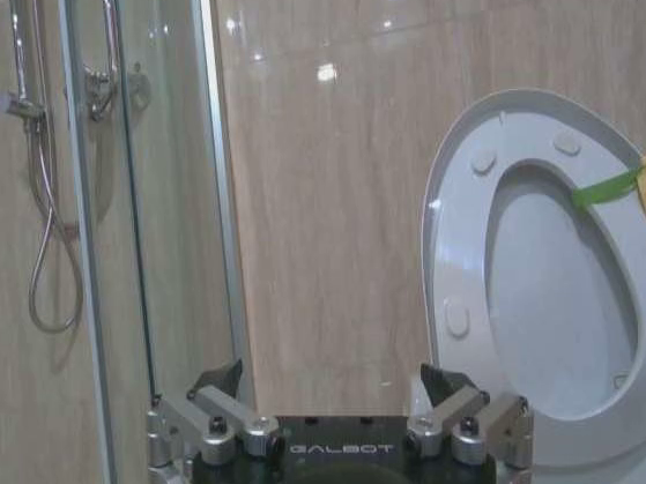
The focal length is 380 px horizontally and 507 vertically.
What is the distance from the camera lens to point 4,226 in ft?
3.133

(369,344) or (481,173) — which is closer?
(481,173)

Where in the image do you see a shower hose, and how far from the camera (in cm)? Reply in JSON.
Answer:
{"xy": [46, 239], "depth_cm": 92.6}

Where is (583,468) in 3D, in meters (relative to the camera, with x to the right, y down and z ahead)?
(0.340, 0.223, 0.489)

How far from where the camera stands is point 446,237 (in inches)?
23.59

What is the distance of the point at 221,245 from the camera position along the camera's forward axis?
848 millimetres

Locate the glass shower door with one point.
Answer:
[153,181]

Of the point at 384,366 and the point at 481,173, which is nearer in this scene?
the point at 481,173

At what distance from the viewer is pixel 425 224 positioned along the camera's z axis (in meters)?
0.606

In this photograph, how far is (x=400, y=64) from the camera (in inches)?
35.07

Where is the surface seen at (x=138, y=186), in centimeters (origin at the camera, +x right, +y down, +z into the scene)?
(-27.3, -6.1, 54.5)

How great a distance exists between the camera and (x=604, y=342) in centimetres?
57.6

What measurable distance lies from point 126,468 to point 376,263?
22.66 inches

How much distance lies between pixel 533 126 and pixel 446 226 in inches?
7.95

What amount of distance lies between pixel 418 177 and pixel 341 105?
22.2 centimetres

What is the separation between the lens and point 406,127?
2.898 feet

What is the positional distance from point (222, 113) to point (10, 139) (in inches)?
22.40

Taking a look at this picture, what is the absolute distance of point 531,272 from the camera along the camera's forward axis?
2.014 feet
